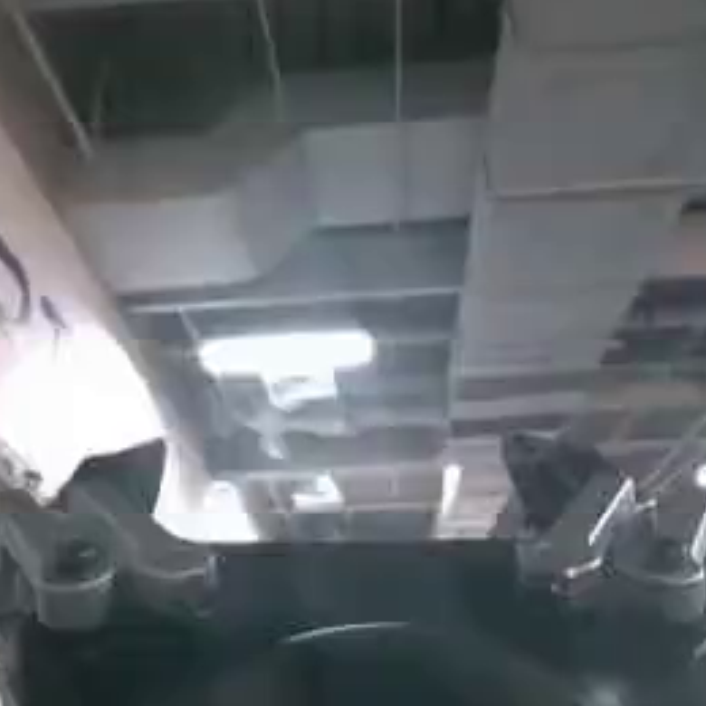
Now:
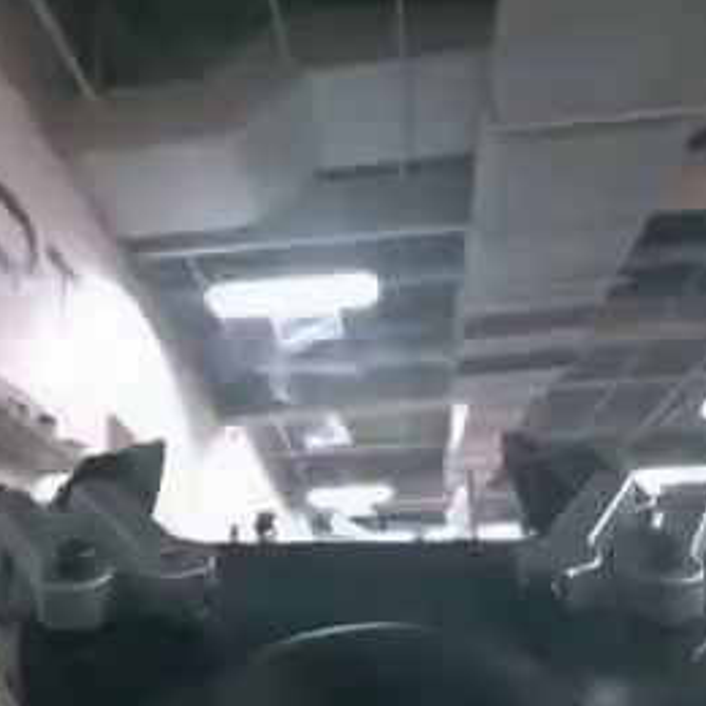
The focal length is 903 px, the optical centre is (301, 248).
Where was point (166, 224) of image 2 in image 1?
[161, 278]
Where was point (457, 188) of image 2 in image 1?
[452, 249]
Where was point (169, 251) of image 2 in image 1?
[162, 305]
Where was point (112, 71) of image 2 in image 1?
[110, 128]
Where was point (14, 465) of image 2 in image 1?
out of view
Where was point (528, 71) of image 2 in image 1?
[523, 138]
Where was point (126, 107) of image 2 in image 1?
[124, 162]
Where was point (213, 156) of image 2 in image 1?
[209, 212]
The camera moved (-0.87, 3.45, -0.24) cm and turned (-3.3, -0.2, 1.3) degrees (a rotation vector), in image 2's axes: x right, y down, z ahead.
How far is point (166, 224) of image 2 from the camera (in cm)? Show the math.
Match in image 1: (161, 278)
Lens distortion: small
Corrected for the turn = (161, 278) rotated by (3.3, 0.2, -1.3) degrees = (164, 229)
Disparity in y = 229 - 224 = 5 px, too small to triangulate
Depth ≈ 614.6 cm
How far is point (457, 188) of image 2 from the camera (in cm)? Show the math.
Match in image 1: (452, 249)
Lens distortion: small
Corrected for the turn = (452, 249) rotated by (3.3, 0.2, -1.3) degrees = (455, 193)
Disparity in y = 193 - 188 = 5 px, too small to triangulate
Depth ≈ 623.6 cm
